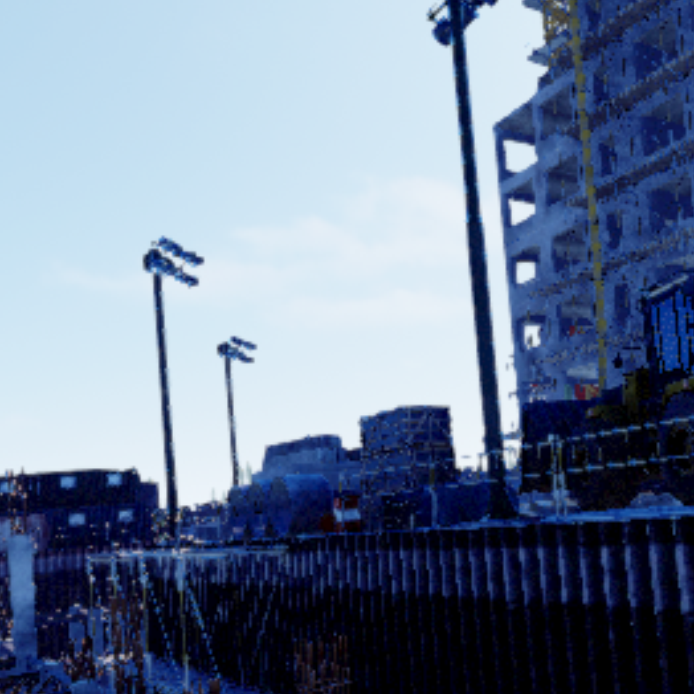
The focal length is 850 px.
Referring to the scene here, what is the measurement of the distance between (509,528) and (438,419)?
215 inches

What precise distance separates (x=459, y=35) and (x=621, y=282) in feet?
98.4

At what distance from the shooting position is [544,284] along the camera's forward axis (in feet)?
165

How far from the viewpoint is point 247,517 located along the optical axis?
26.3 meters

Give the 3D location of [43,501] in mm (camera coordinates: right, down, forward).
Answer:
(-19130, 10706, 61326)

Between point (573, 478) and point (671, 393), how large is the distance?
13.9ft

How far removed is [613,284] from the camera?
44.8 meters

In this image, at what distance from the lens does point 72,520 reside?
59.4 metres

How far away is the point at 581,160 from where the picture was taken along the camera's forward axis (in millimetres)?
47652

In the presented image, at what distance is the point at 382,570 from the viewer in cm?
1768

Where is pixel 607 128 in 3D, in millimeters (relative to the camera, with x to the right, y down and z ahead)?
(14350, -11773, 45785)

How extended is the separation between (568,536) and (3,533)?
51.8 metres

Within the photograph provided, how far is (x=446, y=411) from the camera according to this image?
19203 millimetres

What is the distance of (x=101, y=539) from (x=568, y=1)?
4367 centimetres

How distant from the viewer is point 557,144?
49.7 meters

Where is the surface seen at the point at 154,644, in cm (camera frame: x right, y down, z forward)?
(-692, 1139, 3334)

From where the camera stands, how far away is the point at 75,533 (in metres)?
59.3

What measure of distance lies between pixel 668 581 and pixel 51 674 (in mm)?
21215
